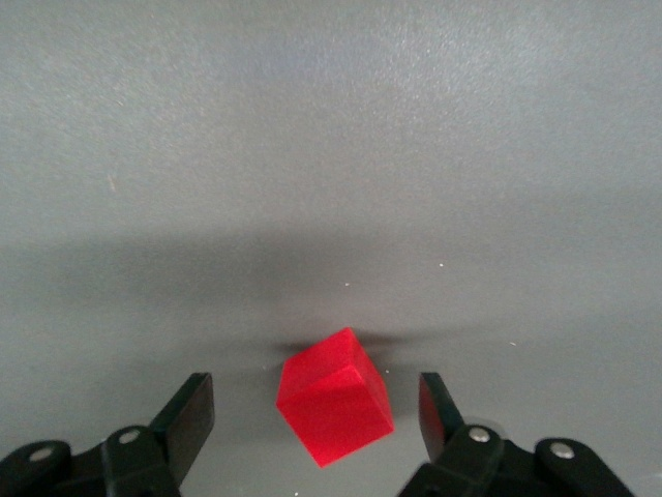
i need the depth for the red cube at pixel (334,410)
Answer:
14.6 cm
Looking at this photo, what's the depth of the surface at (521,171)?
Answer:
16.9 cm
Let me know the depth of the surface at (321,25).
Answer:
15.6 cm
